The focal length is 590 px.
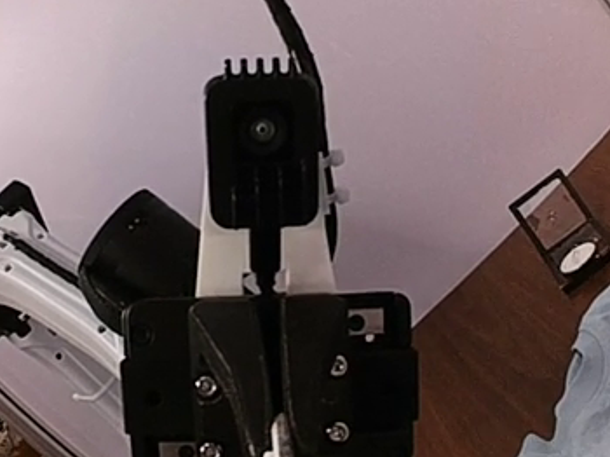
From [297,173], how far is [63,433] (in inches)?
29.68

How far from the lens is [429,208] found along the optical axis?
74.8 centimetres

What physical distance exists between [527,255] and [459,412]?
212 millimetres

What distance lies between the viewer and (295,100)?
181mm

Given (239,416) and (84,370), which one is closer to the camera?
(239,416)

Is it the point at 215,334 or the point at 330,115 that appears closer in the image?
the point at 215,334

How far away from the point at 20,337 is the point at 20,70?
1.257 ft

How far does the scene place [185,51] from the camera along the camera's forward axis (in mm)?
680

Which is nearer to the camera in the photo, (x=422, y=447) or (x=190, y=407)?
(x=190, y=407)

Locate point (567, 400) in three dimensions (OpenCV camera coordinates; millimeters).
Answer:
(193, 126, 394)

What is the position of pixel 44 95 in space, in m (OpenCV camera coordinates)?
(-0.323, -0.165, 0.672)

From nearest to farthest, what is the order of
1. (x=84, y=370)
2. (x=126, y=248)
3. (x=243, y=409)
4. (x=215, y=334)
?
(x=243, y=409) < (x=215, y=334) < (x=126, y=248) < (x=84, y=370)

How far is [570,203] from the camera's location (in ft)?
2.025

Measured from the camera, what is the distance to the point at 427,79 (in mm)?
716

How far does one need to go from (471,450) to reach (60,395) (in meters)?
0.571

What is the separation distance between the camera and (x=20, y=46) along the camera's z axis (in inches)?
25.86

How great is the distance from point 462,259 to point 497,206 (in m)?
0.084

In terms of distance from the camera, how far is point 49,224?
2.303 ft

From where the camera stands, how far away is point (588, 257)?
0.524m

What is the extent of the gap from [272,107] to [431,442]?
43.4 centimetres

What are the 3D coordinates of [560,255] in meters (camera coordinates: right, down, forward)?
(0.263, 0.029, 0.572)

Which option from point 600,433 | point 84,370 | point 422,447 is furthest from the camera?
point 422,447

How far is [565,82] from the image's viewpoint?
28.92 inches
